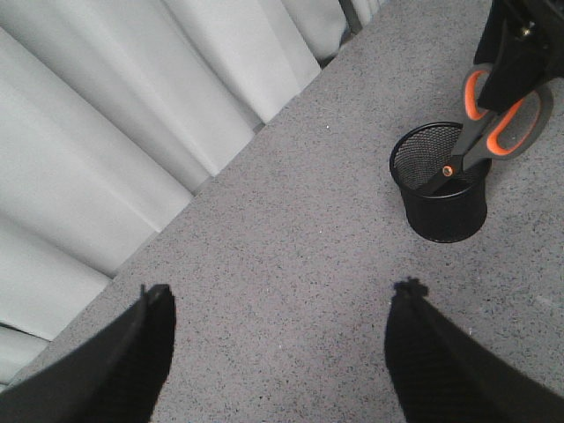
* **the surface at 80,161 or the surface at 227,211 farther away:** the surface at 227,211
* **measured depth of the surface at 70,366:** 7.4 cm
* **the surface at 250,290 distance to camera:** 50.8 cm
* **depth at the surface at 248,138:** 64.3 cm
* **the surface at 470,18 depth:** 62.8 cm
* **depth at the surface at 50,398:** 6.5 cm
